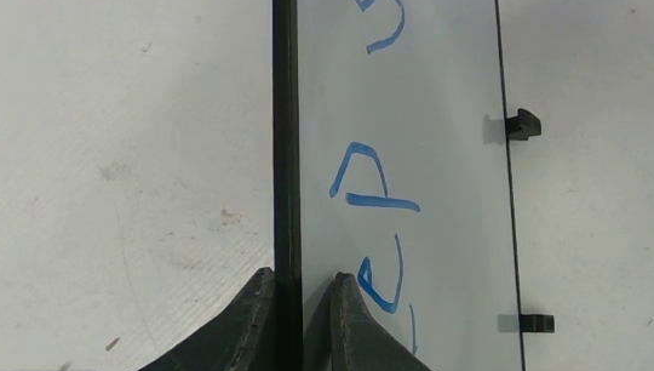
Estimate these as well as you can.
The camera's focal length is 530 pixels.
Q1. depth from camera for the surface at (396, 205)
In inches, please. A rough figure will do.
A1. Approximately 8 inches

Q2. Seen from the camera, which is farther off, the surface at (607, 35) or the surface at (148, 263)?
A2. The surface at (607, 35)

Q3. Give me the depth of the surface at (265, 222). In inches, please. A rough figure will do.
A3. Approximately 16 inches

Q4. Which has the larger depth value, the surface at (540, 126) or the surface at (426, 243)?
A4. The surface at (540, 126)

